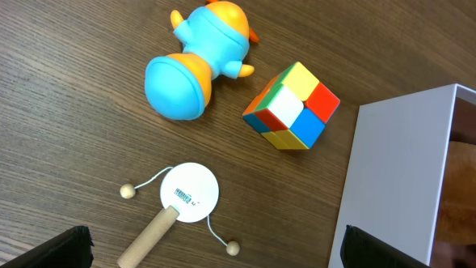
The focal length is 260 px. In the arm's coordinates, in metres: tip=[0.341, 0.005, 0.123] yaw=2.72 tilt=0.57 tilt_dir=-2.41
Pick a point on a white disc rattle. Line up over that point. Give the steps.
White disc rattle: pixel (189, 189)
Spot straight below the gripper: (177, 196)
Gap right in the image ≈ 0.010 m
Gap up in the image ≈ 0.005 m
Image right, in the arm's axes = (cos(yaw), sin(yaw)) = (cos(2.72), sin(2.72)) = (-0.912, 0.409)
Image up, in the arm's axes = (-sin(yaw), cos(yaw)) = (-0.409, -0.912)
Move = gap right × image right + gap up × image up = 0.010 × (-0.912, 0.409) + 0.005 × (-0.409, -0.912) = (-0.011, 0.000) m
Target = tip + move = (0.341, 0.005) + (-0.011, 0.000) = (0.330, 0.005) m
Distance to move = √((-0.011)² + 0.000²) = 0.011 m
Lined up before the move (within 0.02 m)? 0.011 < 0.02, so yes
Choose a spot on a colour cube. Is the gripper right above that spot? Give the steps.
Colour cube: pixel (288, 113)
Spot straight below the gripper: (177, 196)
Gap right in the image ≈ 0.078 m
Gap up in the image ≈ 0.066 m
Image right, in the arm's axes = (cos(yaw), sin(yaw)) = (cos(2.72), sin(2.72)) = (-0.912, 0.409)
Image up, in the arm's axes = (-sin(yaw), cos(yaw)) = (-0.409, -0.912)
Move = gap right × image right + gap up × image up = 0.078 × (-0.912, 0.409) + 0.066 × (-0.409, -0.912) = (-0.098, -0.028) m
Target = tip + move = (0.341, 0.005) + (-0.098, -0.028) = (0.243, -0.023) m
Distance to move = √((-0.098)² + (-0.028)²) = 0.102 m
Lined up (within 0.02 m)? 0.102 ≥ 0.02, so no
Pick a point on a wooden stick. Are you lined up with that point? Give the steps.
Wooden stick: pixel (130, 259)
Spot straight below the gripper: (177, 196)
Gap right in the image ≈ -0.036 m
Gap up in the image ≈ -0.047 m
Image right, in the arm's axes = (cos(yaw), sin(yaw)) = (cos(2.72), sin(2.72)) = (-0.912, 0.409)
Image up, in the arm's axes = (-sin(yaw), cos(yaw)) = (-0.409, -0.912)
Move = gap right × image right + gap up × image up = -0.036 × (-0.912, 0.409) + (-0.047) × (-0.409, -0.912) = (0.052, 0.028) m
Target = tip + move = (0.341, 0.005) + (0.052, 0.028) = (0.393, 0.033) m
Distance to move = √(0.052² + 0.028²) = 0.059 m
Lined up (within 0.02 m)? 0.059 ≥ 0.02, so no
